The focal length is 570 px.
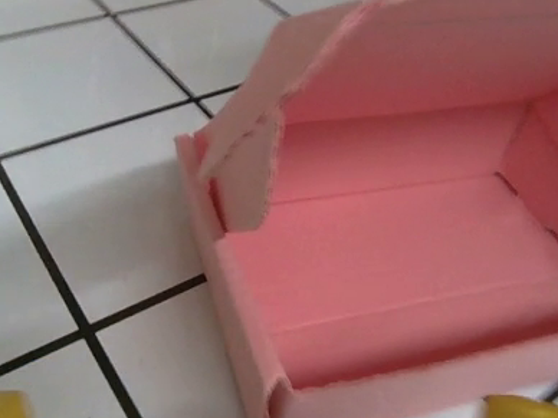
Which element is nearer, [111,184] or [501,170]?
[111,184]

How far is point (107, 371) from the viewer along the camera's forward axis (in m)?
0.18

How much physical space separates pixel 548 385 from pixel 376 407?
0.230 feet

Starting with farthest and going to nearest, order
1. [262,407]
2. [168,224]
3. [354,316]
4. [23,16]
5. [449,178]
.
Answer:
[23,16]
[449,178]
[168,224]
[354,316]
[262,407]

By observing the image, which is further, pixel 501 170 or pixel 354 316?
pixel 501 170

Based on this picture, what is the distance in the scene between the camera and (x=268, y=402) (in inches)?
5.64

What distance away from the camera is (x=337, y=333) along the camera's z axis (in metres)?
0.20

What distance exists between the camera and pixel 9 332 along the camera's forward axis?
180mm

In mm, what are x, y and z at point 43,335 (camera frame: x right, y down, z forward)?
(-77, 42, 181)

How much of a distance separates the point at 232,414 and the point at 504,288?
0.12 meters

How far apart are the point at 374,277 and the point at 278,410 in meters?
0.09

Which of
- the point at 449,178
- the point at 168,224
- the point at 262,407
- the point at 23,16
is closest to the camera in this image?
the point at 262,407

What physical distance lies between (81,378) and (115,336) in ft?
0.06

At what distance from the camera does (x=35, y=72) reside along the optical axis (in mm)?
287

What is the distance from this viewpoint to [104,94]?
281 millimetres

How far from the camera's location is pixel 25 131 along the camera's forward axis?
0.25m

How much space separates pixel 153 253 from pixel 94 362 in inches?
1.93

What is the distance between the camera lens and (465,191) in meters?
0.26

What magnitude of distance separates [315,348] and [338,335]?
0.01m

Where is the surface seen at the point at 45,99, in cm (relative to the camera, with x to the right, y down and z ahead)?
(-11.4, -5.3, 27.1)

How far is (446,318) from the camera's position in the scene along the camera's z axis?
208 millimetres

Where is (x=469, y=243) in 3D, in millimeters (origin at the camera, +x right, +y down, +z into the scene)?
(78, 14, 237)

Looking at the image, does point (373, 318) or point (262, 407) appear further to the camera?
point (373, 318)
